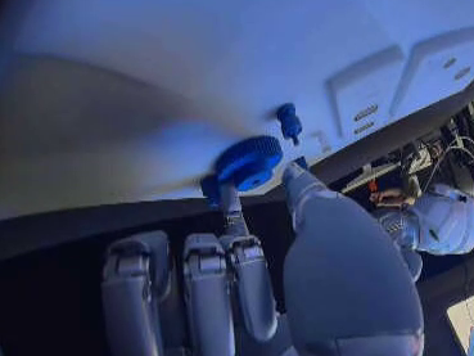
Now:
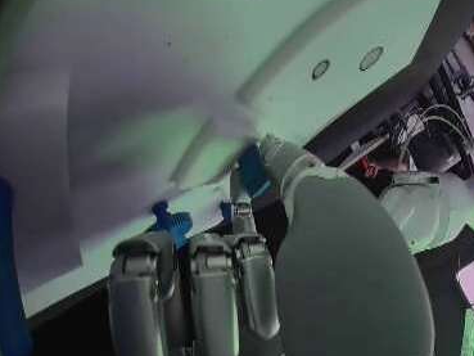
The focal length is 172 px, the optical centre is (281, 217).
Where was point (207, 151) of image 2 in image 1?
[378, 72]
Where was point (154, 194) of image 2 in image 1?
[300, 87]
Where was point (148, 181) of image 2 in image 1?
[320, 61]
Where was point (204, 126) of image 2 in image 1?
[387, 51]
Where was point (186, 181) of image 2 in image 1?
[340, 92]
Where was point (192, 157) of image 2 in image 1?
[364, 69]
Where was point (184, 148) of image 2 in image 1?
[364, 56]
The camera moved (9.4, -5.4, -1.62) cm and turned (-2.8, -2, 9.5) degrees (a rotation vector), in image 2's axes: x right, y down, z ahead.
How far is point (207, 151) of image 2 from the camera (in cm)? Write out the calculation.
Same point in image 1: (378, 72)
Lens distortion: too large to triangulate
Depth ≈ 9.4 cm
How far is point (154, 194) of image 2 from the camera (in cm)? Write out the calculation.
Same point in image 1: (300, 87)
Lens distortion: too large to triangulate
Depth ≈ 10.3 cm
